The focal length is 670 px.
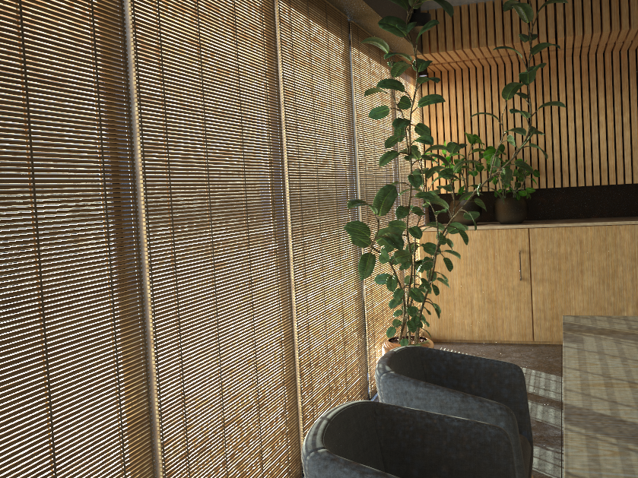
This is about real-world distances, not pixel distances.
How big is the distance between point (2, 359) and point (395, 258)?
3.69m

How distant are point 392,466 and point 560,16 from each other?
17.0ft

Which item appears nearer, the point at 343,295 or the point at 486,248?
the point at 343,295

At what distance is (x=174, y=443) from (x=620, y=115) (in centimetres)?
626

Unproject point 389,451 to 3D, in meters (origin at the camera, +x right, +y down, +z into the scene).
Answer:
(0.27, 0.80, 2.55)

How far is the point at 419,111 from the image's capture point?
7771 mm

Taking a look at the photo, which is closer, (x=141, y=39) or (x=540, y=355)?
(x=141, y=39)

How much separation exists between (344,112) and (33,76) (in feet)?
10.5

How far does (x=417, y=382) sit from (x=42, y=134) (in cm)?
176

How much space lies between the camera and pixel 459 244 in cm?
731

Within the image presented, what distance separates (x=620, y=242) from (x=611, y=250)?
4.9 inches

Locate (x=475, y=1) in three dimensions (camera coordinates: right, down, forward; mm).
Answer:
(1516, -2303, 6463)

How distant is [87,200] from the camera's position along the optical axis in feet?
7.52

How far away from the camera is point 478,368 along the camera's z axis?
334 centimetres

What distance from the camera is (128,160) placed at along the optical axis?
252cm

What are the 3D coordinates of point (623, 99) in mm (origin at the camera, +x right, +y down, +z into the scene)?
(3271, -1496, 7189)

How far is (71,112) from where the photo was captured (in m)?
2.23

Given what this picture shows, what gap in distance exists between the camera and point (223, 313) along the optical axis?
318 cm

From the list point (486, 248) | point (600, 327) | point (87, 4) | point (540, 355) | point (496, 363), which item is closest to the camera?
point (87, 4)

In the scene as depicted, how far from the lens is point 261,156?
143 inches

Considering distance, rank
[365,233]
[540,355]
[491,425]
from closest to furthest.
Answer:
[491,425] → [365,233] → [540,355]

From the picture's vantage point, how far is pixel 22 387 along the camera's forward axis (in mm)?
2005

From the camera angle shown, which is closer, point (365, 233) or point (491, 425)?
point (491, 425)
